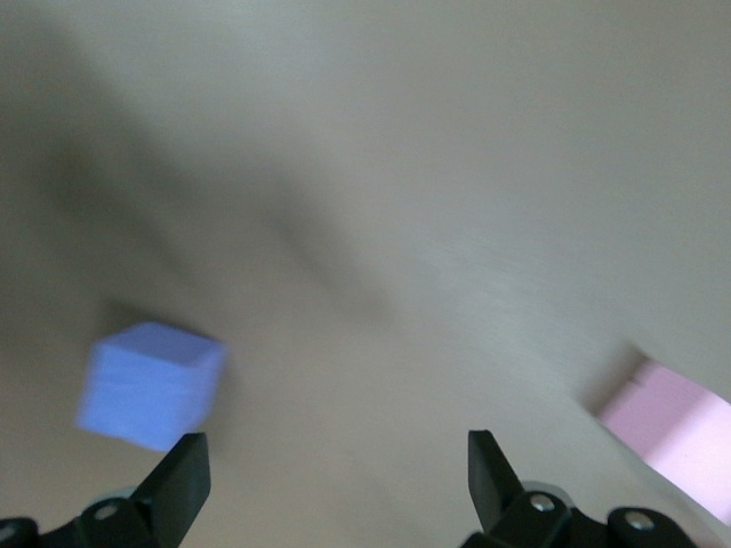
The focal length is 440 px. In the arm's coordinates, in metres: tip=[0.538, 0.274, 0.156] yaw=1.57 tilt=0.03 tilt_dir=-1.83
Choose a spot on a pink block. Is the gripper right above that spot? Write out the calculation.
Pink block: pixel (671, 419)
Going straight down, the gripper lands at: (358, 334)
Gap right in the picture ≈ 0.197 m
Gap up in the picture ≈ -0.044 m
Picture right, in the arm's axes = (cos(yaw), sin(yaw)) = (cos(1.57), sin(1.57)) = (0.001, 1.000)
Picture up, in the arm's axes = (-sin(yaw), cos(yaw)) = (-1.000, 0.001)
Move = gap right × picture right + gap up × picture up = 0.197 × (0.001, 1.000) + (-0.044) × (-1.000, 0.001) = (0.044, 0.197) m
New position = tip + move = (0.538, 0.274) + (0.044, 0.197) = (0.582, 0.471) m
Length of the move = √(0.044² + 0.197²) = 0.202 m
Lined up (within 0.02 m)? 0.202 ≥ 0.02, so no
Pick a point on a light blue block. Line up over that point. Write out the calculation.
Light blue block: pixel (153, 376)
Going straight down, the gripper lands at: (358, 334)
Gap right in the picture ≈ -0.124 m
Gap up in the picture ≈ -0.012 m
Picture right, in the arm's axes = (cos(yaw), sin(yaw)) = (cos(1.57), sin(1.57)) = (0.001, 1.000)
Picture up, in the arm's axes = (-sin(yaw), cos(yaw)) = (-1.000, 0.001)
Move = gap right × picture right + gap up × picture up = -0.124 × (0.001, 1.000) + (-0.012) × (-1.000, 0.001) = (0.012, -0.124) m
New position = tip + move = (0.538, 0.274) + (0.012, -0.124) = (0.550, 0.150) m
Length of the move = √(0.012² + (-0.124)²) = 0.125 m
Lined up to begin with (within 0.02 m)? 0.125 ≥ 0.02, so no
